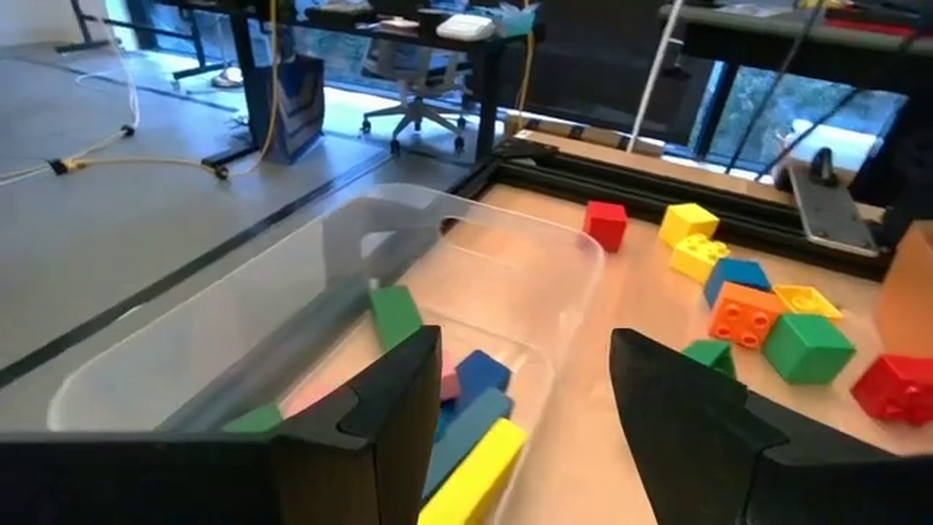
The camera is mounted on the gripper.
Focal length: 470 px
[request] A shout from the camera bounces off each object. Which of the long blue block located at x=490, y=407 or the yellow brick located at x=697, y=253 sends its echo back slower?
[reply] the yellow brick
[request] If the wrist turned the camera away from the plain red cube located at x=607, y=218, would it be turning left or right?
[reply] left
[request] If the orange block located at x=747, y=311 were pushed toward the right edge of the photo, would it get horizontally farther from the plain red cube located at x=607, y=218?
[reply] yes
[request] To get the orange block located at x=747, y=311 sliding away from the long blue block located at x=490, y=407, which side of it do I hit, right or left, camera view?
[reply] left
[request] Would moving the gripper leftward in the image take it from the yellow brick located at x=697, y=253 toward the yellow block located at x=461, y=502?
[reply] yes
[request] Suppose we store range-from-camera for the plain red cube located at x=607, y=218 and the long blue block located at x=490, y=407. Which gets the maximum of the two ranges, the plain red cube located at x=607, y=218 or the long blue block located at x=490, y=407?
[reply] the plain red cube
